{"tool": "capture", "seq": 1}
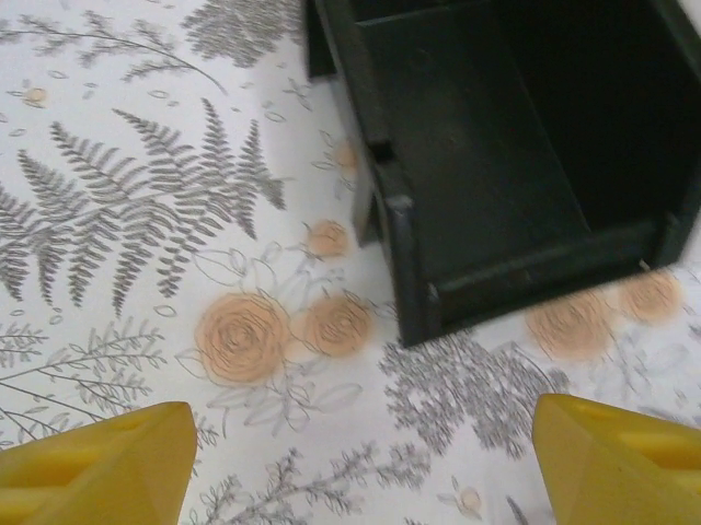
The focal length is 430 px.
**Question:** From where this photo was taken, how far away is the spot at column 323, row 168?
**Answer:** 206 mm

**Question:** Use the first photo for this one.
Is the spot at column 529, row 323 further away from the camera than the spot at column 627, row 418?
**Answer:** Yes

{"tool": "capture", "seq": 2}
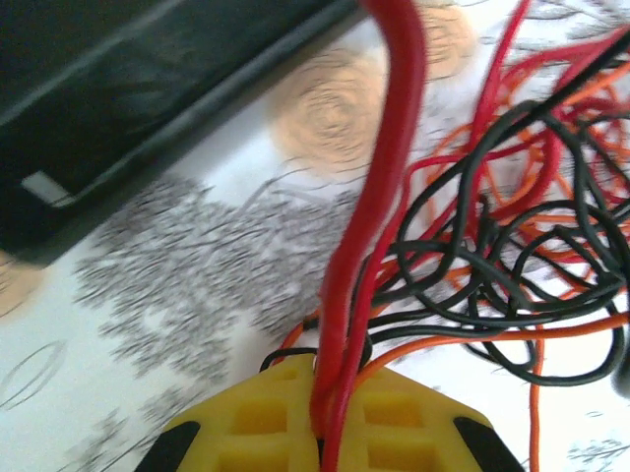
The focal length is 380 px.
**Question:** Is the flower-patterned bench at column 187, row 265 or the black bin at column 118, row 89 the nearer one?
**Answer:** The black bin

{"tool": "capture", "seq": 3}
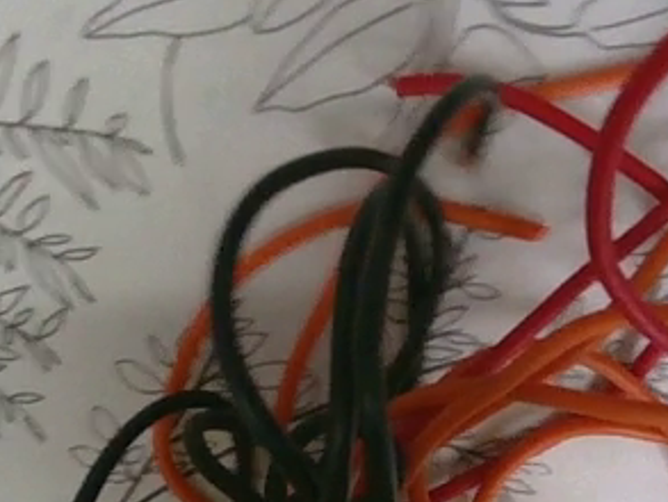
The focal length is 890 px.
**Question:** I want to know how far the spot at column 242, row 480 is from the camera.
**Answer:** 95 mm

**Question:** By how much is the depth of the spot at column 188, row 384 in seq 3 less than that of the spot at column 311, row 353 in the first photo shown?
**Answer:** 91 mm

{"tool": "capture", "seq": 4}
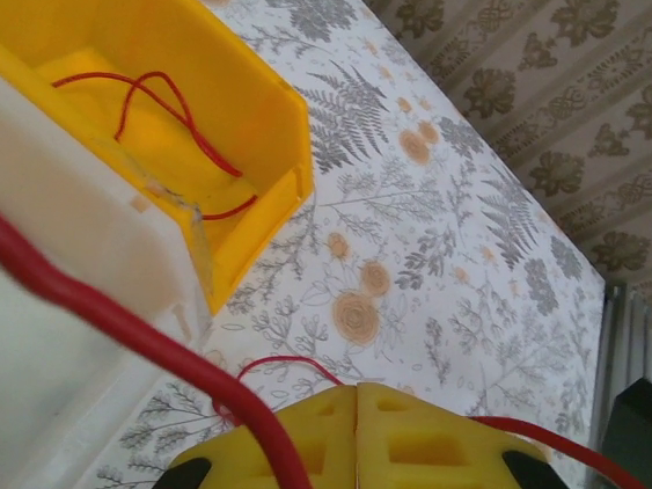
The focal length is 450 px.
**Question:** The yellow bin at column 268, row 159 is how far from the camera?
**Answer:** 291 mm

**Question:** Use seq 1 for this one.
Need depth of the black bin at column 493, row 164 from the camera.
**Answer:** 209 mm

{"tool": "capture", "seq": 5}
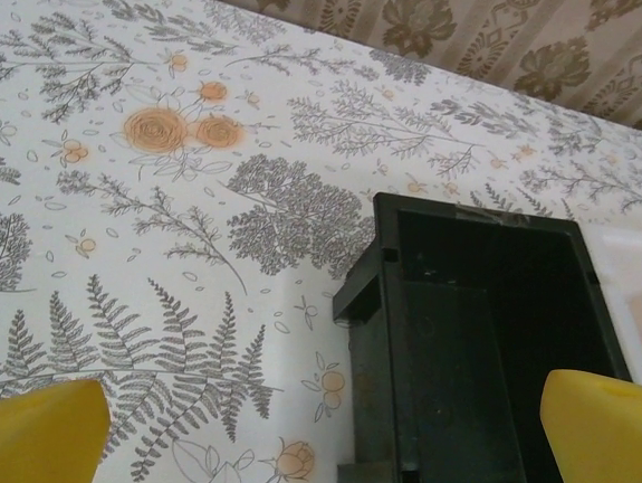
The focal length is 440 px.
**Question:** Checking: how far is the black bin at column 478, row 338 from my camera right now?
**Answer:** 275 mm

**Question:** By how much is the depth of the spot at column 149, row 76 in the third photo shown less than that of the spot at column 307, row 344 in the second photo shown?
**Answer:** 24 mm

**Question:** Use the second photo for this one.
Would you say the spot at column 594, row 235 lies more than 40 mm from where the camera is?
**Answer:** Yes

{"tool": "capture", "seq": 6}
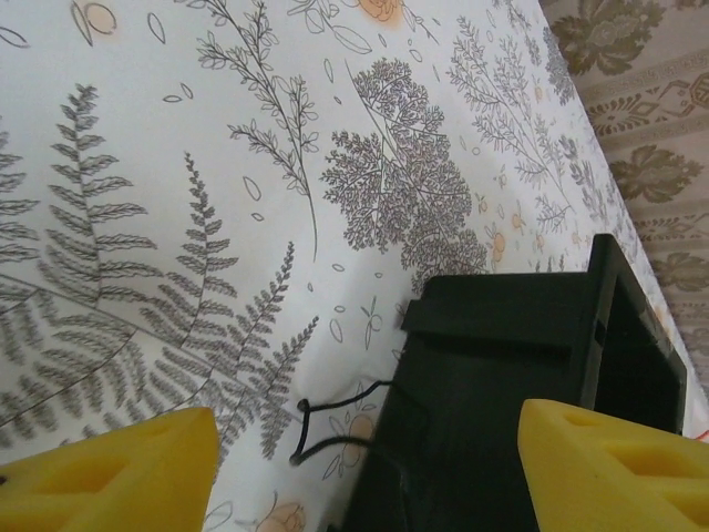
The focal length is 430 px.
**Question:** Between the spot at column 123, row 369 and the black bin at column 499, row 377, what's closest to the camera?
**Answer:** The spot at column 123, row 369

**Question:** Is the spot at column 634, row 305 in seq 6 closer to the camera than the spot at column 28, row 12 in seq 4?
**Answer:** Yes

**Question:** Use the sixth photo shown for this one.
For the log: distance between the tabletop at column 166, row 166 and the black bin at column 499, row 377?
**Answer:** 123 mm

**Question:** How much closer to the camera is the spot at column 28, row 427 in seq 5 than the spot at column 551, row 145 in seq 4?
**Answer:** 497 mm

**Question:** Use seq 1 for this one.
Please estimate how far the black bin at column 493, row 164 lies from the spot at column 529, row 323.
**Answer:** 78 mm

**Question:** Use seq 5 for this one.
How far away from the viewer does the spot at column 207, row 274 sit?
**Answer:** 251 mm

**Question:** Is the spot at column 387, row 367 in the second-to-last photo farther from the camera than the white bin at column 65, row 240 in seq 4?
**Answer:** No

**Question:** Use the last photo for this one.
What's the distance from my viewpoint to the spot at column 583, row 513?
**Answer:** 68 mm

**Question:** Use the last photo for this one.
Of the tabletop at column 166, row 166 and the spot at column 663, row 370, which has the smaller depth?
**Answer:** The tabletop at column 166, row 166

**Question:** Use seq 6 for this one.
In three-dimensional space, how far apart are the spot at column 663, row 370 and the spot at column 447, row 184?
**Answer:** 130 mm

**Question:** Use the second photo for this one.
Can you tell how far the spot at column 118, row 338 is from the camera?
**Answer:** 103 mm

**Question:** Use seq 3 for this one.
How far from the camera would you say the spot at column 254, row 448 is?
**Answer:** 95 mm

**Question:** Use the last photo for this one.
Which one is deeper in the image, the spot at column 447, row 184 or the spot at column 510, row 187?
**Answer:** The spot at column 510, row 187

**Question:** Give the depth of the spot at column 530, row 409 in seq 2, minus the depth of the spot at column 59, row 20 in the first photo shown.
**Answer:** -106 mm

